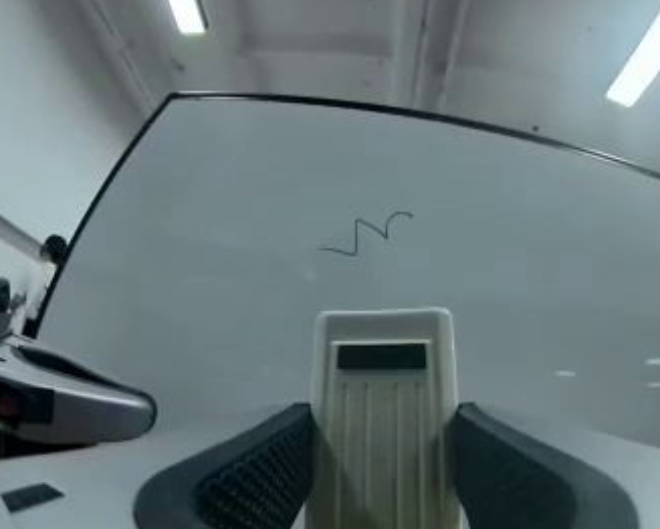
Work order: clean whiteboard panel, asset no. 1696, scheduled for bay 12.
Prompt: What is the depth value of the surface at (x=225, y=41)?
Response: 2.21 m

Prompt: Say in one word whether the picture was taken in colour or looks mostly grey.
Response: Grey

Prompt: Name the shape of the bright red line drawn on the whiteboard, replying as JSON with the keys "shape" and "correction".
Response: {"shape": "a wavy zigzag squiggle", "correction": "The line is dark, not bright red."}

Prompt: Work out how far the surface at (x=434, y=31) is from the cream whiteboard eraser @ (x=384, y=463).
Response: 2.36 m

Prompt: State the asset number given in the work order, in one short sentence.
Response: The asset number is 1696.

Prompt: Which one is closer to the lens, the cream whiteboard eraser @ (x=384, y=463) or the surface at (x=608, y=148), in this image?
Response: the cream whiteboard eraser @ (x=384, y=463)

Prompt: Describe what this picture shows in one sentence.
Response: A gripper with two dark, textured fingers holds a cream-coloured, ridged object in front of a whiteboard that has a dark squiggle drawn on it.

